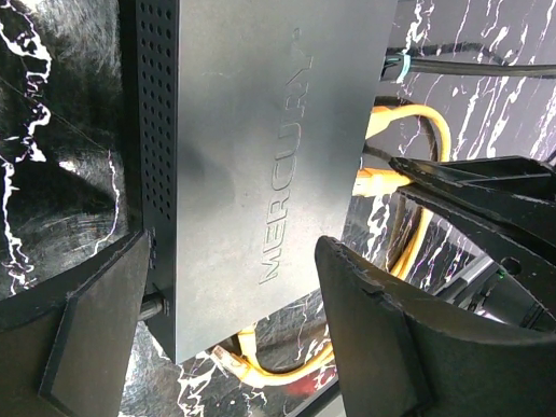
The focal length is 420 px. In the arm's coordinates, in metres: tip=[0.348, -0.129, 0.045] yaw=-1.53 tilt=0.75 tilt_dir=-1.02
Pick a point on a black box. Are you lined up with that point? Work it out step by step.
Black box: at (263, 33)
Where the gripper would land if lowered straight down: (214, 232)
Error right in the picture: about 0.018 m
Error up in the picture: about 0.069 m
Picture right, in the arm's axes = (cos(yaw), sin(yaw)) = (cos(-1.53), sin(-1.53)) = (0.041, -0.999)
Picture up, in the arm's axes = (-sin(yaw), cos(yaw)) = (0.999, 0.041)
Move = error right * picture right + error up * picture up = 0.018 * (0.041, -0.999) + 0.069 * (0.999, 0.041) = (0.070, -0.015) m
Target = tip + move = (0.348, -0.129) + (0.070, -0.015) = (0.418, -0.144) m
Distance to move = sqrt(0.070^2 + (-0.015)^2) = 0.072 m
Lined up (within 0.02 m)? 0.072 >= 0.02, so no
